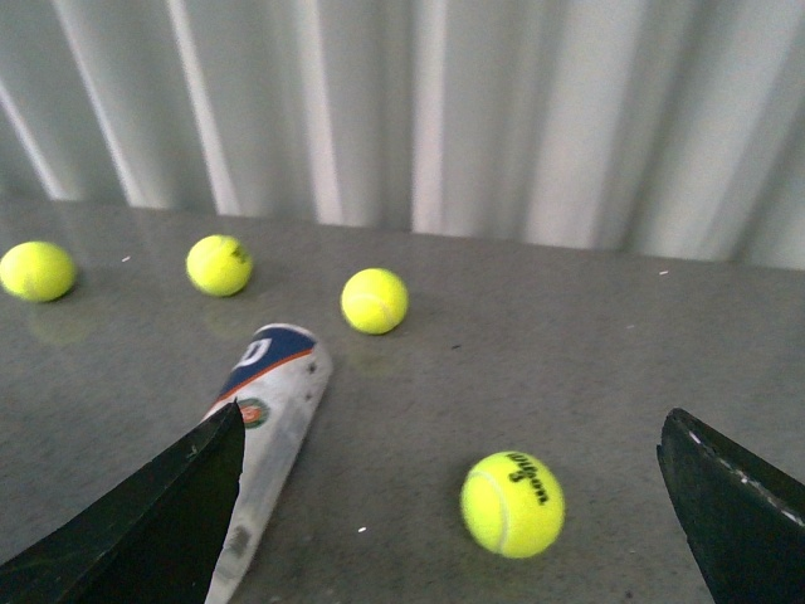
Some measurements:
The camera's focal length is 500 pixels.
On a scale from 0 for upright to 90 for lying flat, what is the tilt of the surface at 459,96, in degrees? 2°
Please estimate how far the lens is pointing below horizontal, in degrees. 37°
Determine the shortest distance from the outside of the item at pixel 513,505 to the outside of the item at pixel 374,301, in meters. 0.195 meters
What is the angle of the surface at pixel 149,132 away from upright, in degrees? 4°
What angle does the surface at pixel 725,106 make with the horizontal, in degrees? 87°
